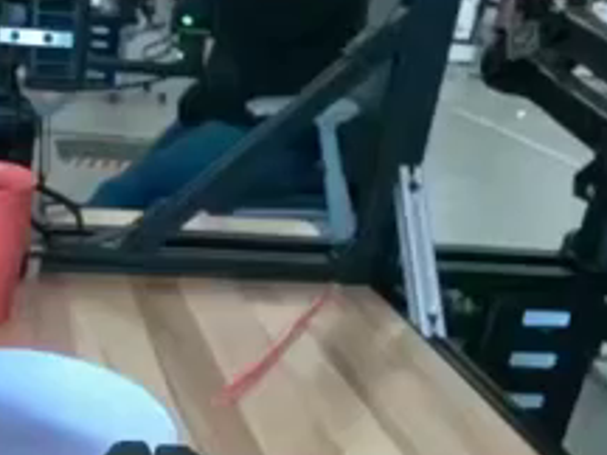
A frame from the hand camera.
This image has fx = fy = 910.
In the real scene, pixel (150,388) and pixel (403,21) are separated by 38.9 centimetres, point to point.
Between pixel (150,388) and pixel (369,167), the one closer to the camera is pixel (150,388).
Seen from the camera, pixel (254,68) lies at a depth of 218.7 centimetres.
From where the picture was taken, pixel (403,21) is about 81.3 centimetres away.
